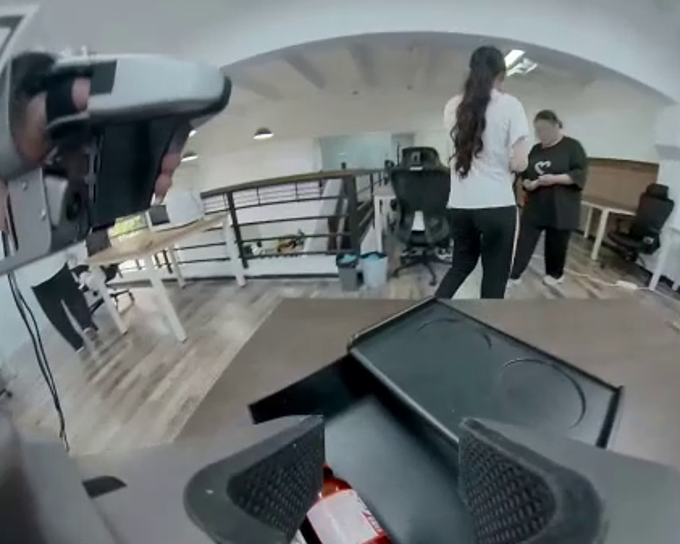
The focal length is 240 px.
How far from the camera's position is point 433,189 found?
6.638ft

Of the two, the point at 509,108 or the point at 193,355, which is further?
the point at 193,355

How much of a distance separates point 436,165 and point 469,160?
3.058ft

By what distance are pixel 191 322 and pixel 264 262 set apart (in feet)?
3.871

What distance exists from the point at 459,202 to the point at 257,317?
184.3cm

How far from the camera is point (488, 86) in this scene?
894 mm

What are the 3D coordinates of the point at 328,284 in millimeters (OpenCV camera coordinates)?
(-120, 133, 2574)

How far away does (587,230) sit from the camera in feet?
10.268

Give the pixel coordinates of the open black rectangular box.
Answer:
(485, 362)

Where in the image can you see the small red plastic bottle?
(344, 523)

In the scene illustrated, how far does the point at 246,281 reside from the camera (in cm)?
293.6

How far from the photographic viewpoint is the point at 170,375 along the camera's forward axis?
1.573 m

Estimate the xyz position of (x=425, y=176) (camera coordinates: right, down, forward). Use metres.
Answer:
(0.713, -0.845, 1.990)

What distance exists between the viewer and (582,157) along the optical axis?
4.519 feet

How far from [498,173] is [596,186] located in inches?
164.66

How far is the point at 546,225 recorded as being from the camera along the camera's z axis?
1808 mm

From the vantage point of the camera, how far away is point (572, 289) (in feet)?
6.138

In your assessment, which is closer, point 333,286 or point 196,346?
point 196,346
